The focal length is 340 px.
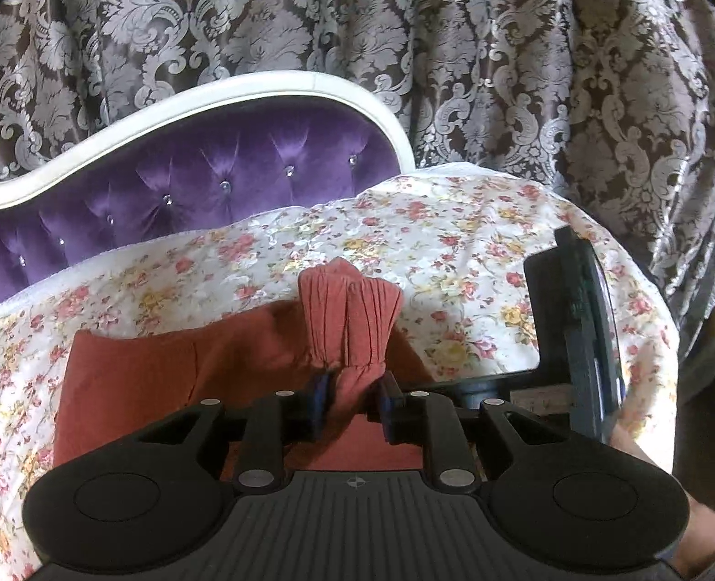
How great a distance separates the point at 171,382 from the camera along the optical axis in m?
0.24

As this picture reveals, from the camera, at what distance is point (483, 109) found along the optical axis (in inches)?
25.05

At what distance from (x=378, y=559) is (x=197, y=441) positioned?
0.164 ft

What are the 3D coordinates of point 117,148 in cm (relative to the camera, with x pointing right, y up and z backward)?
(-35.7, 21.4, -38.3)

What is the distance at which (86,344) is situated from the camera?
0.26 m

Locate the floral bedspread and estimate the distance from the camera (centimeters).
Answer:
(450, 251), 41.6 centimeters

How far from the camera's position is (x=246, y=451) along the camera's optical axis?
2.67 inches

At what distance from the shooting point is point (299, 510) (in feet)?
0.17

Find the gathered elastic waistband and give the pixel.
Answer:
(354,319)

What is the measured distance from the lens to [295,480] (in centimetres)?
5.9

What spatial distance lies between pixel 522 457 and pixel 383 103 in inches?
23.27

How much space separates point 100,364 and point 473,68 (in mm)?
740

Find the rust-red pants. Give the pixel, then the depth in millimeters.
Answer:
[185,360], 255 millimeters

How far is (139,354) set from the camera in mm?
257

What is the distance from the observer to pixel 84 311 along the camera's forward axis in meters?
0.33

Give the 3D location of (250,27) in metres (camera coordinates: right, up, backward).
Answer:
(-0.165, 0.412, -0.394)

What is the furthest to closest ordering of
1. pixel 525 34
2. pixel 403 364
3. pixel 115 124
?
1. pixel 525 34
2. pixel 115 124
3. pixel 403 364

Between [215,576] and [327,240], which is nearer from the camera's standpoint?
[215,576]

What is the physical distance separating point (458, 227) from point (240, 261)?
29.7 cm

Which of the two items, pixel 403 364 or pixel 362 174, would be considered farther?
pixel 362 174
